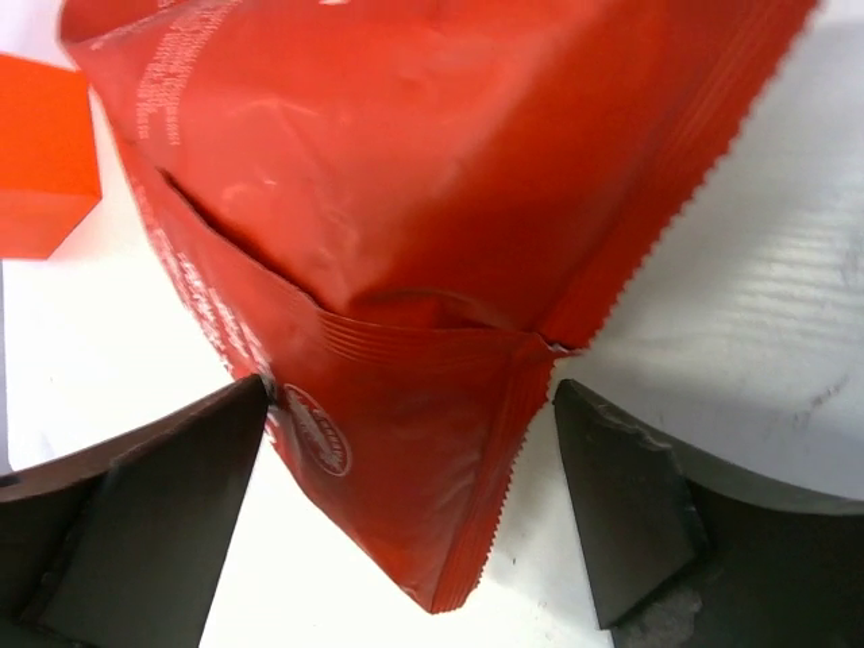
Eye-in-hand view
**Would you say the bag located at (402, 201) is less than 160 mm from the gripper's fingertips?**
Yes.

